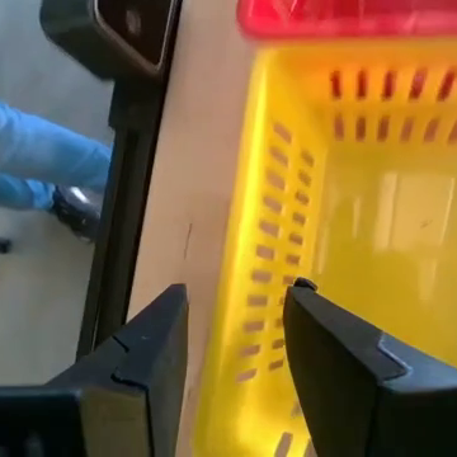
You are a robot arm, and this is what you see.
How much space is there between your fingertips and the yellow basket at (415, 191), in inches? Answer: 3 inches
